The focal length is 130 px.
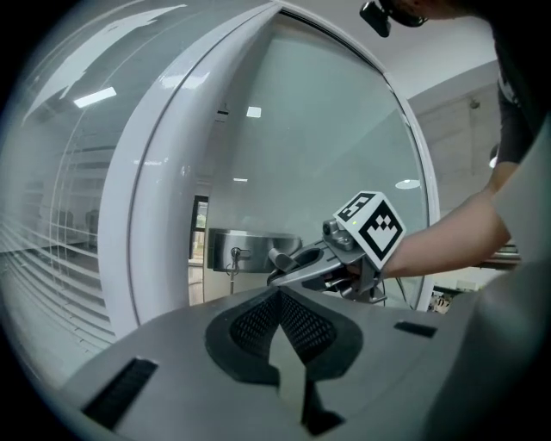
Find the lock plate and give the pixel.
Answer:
[250,249]

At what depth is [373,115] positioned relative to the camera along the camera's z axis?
662 mm
